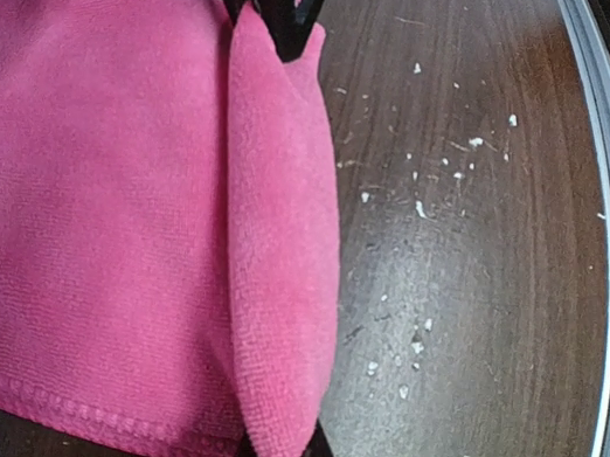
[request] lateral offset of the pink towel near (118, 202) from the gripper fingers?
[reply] 4.5 cm to the left, more or less.
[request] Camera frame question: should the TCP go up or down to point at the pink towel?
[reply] Up, in the image.
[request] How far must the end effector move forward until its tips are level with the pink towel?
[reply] 3.0 cm.
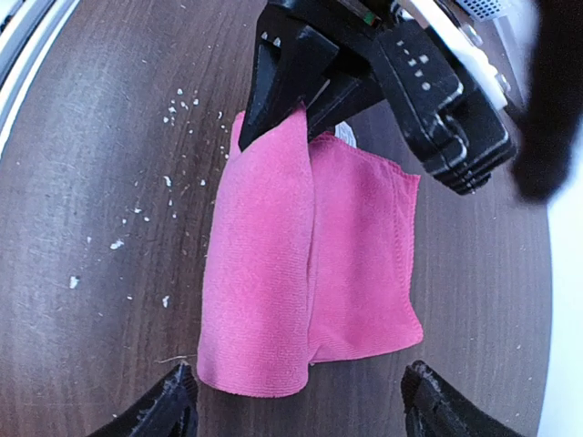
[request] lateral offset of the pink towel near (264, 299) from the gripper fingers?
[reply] 1.5 cm to the left, more or less.
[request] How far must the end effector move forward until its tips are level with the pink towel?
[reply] 3.7 cm.
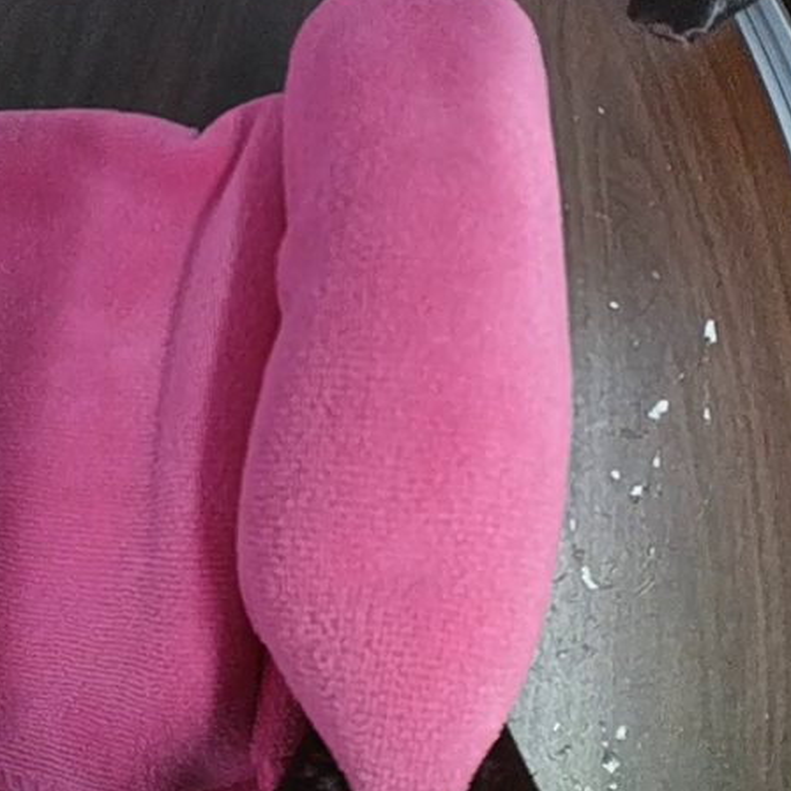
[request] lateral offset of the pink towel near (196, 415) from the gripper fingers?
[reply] 3.7 cm to the left, more or less.
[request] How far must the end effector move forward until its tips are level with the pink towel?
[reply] 2.6 cm.
